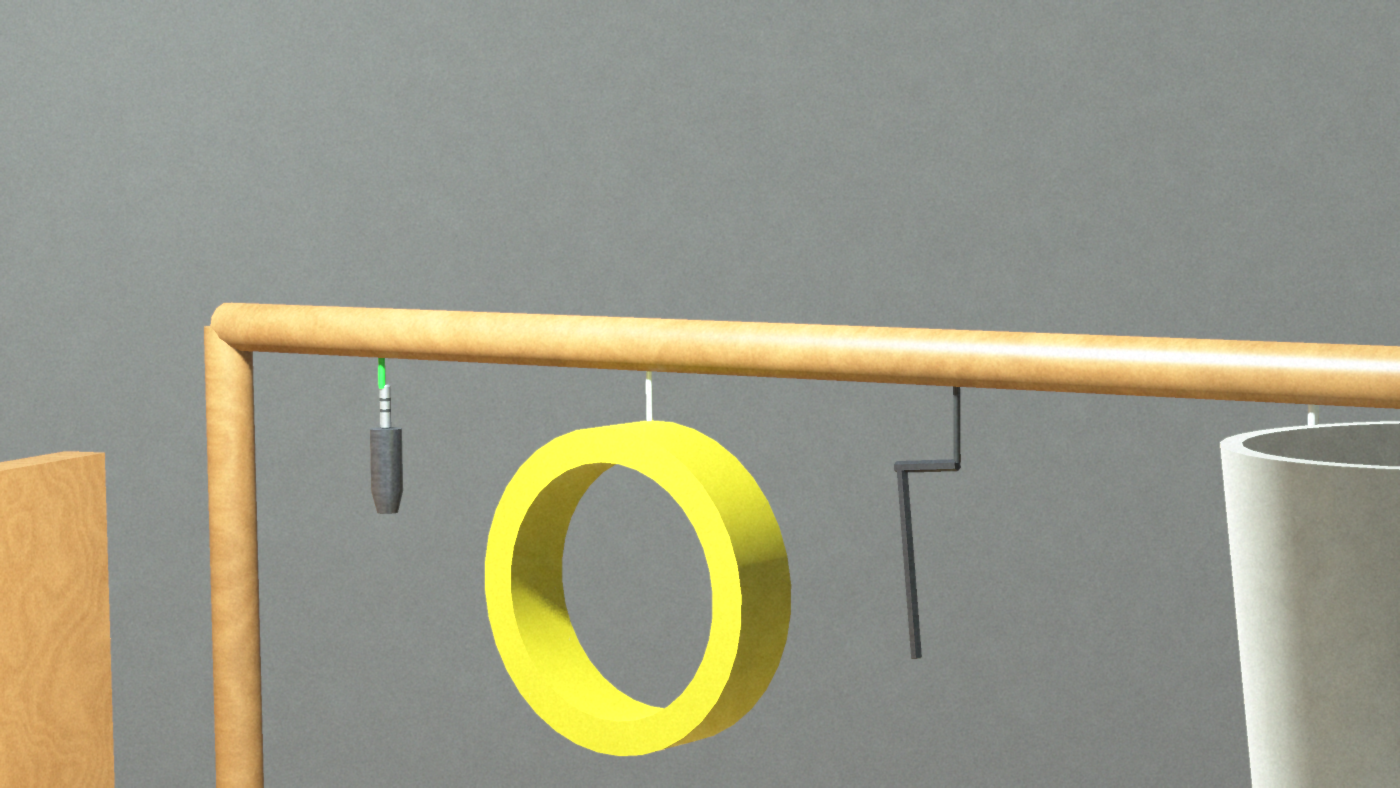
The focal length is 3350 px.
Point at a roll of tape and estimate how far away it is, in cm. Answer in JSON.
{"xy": [542, 612], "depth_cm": 100.9}
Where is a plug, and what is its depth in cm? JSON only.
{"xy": [386, 459], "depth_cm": 105.9}
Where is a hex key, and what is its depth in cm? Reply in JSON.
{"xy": [908, 538], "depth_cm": 93.6}
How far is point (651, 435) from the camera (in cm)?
96.7
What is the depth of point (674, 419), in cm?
402.2
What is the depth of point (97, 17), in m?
3.876
